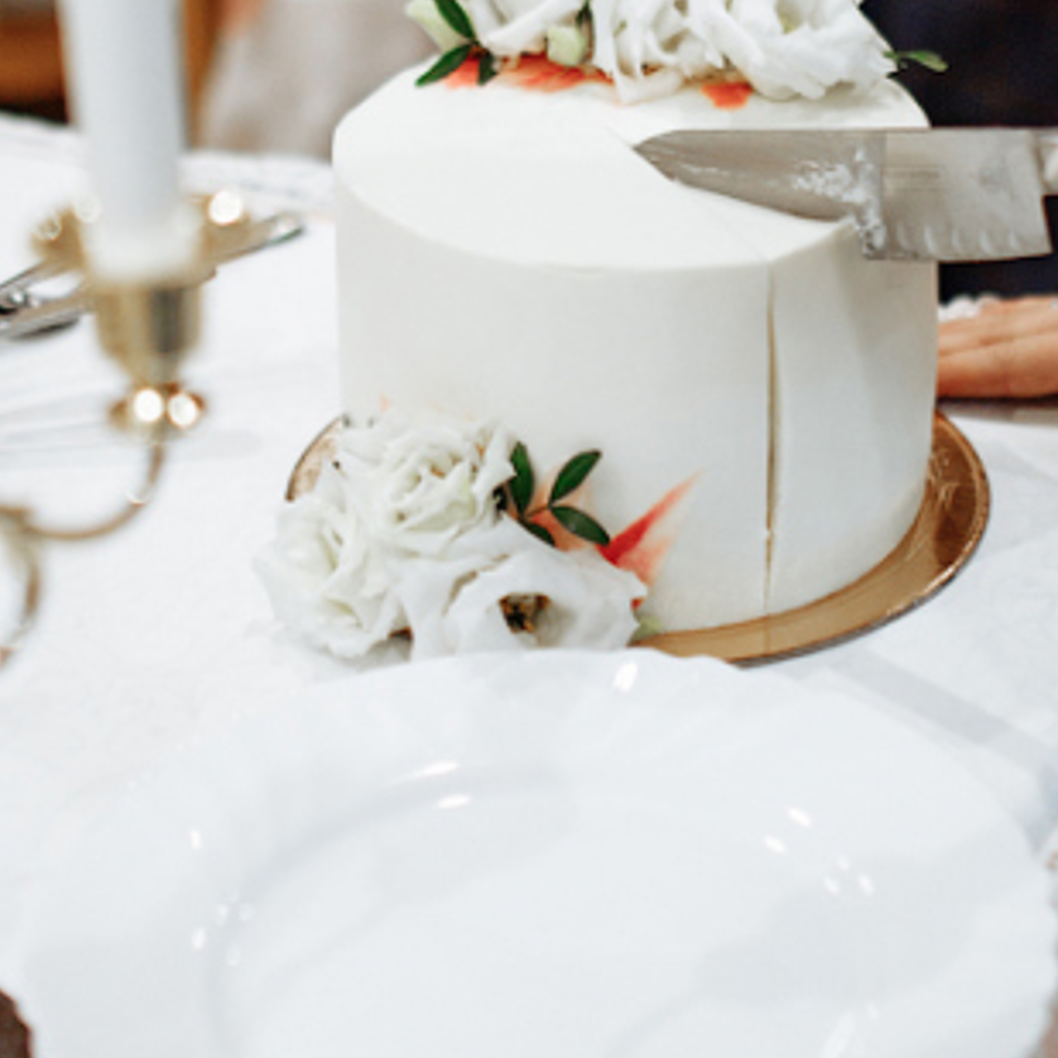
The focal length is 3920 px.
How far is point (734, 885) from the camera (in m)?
1.09
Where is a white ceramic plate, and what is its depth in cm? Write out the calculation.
Location: (549, 967)
Edge pixels: (22, 980), (1049, 936)
Apparent size = √((1049 − 22)² + (980 − 936)²) = 1028 px
Actual size ≈ 27.7 cm
Distance = focal length × actual size ÷ apparent size = 3920 × 27.7 ÷ 1028 = 105.6 cm
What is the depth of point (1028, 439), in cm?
136.3
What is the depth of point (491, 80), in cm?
129.8
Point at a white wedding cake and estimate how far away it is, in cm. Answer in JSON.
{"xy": [645, 272], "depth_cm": 116.8}
